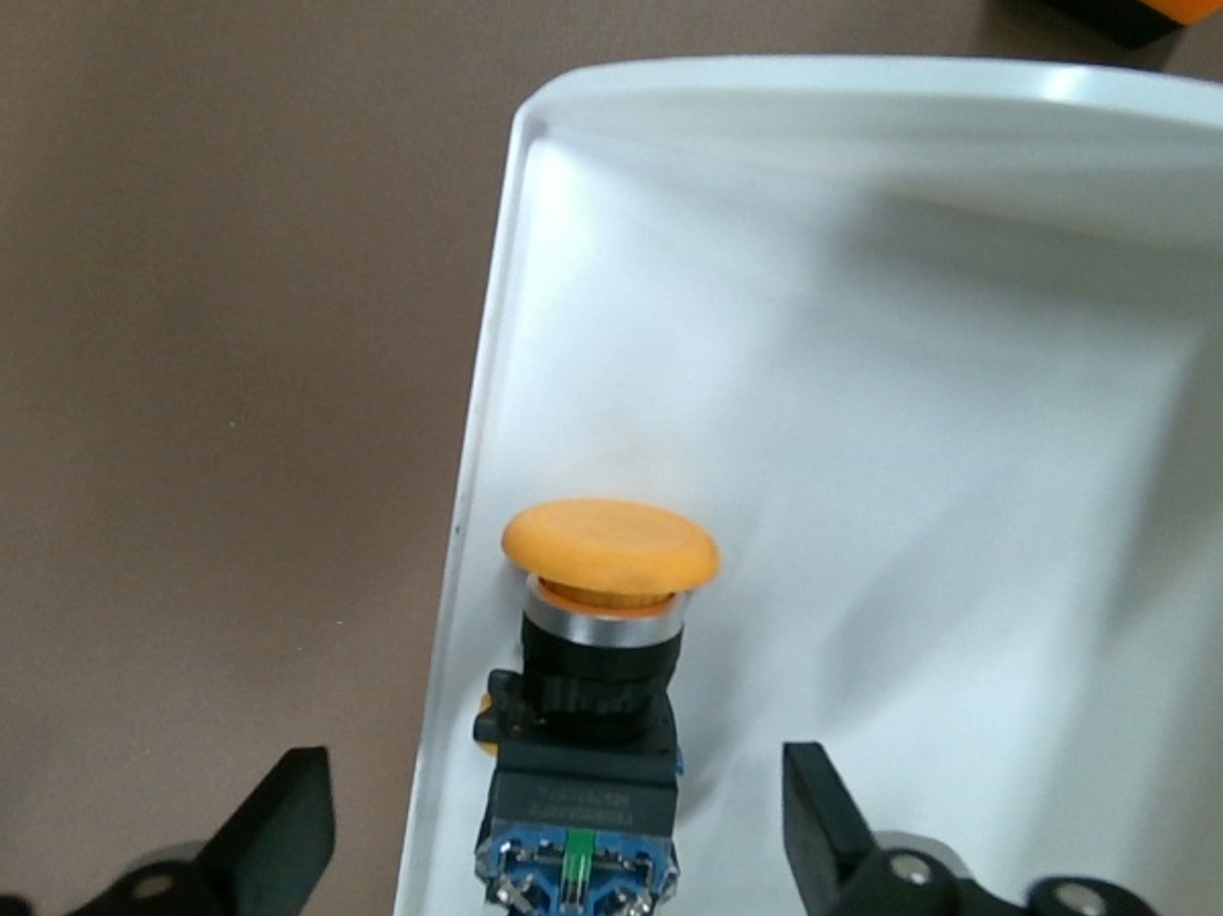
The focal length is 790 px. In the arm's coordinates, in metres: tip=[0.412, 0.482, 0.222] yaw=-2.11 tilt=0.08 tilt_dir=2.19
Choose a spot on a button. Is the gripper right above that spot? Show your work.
Button: pixel (586, 695)
Where the gripper would land: (556, 760)
Offset right in the image ≈ 0.008 m
Offset up in the image ≈ 0.025 m
Image right, in the arm's axes = (cos(yaw), sin(yaw)) = (cos(-2.11), sin(-2.11)) = (-0.513, -0.858)
Image up, in the arm's axes = (-sin(yaw), cos(yaw)) = (0.858, -0.513)
Move = offset right · image right + offset up · image up = 0.008 · (-0.513, -0.858) + 0.025 · (0.858, -0.513) = (0.017, -0.020) m
New position = tip + move = (0.412, 0.482) + (0.017, -0.020) = (0.429, 0.462) m
Length of the move = √(0.017² + (-0.020)²) = 0.026 m
Lined up (within 0.02 m)? 0.026 ≥ 0.02, so no
